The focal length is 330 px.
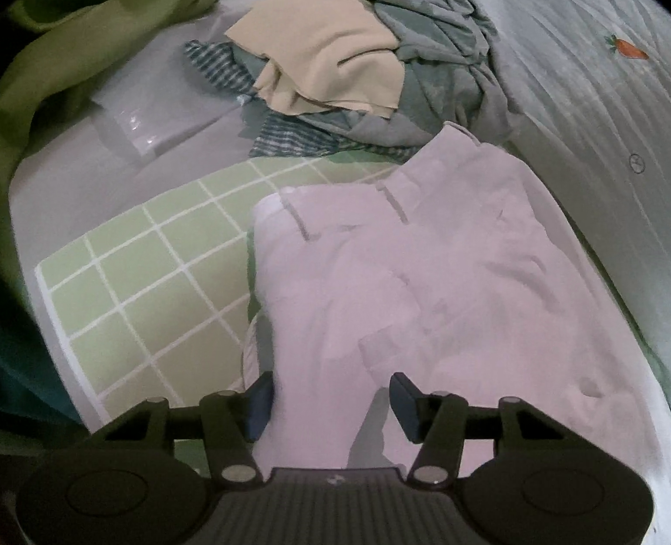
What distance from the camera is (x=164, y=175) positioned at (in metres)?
0.215

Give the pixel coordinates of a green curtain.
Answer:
[39,74]

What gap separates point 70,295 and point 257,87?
0.205 meters

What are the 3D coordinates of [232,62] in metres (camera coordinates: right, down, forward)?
(-0.099, -0.209, 0.255)

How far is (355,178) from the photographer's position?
0.285 m

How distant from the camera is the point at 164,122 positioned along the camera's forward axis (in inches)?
8.87

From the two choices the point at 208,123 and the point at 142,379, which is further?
the point at 208,123

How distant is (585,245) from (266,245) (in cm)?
55.7

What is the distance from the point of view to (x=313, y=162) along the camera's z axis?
27.6 centimetres

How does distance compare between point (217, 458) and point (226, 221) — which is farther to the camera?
point (226, 221)

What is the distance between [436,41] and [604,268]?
1.576 feet

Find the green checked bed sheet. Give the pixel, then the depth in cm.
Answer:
(152, 269), 17.5 cm

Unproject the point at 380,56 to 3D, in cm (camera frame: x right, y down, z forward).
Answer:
(4.1, -20.1, 24.6)

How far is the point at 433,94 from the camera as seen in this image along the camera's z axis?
0.279 meters

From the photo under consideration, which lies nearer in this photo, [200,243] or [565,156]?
[200,243]

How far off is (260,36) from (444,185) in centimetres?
22.2

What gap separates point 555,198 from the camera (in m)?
0.466

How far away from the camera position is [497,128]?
29.1 centimetres

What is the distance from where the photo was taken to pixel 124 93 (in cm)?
20.7
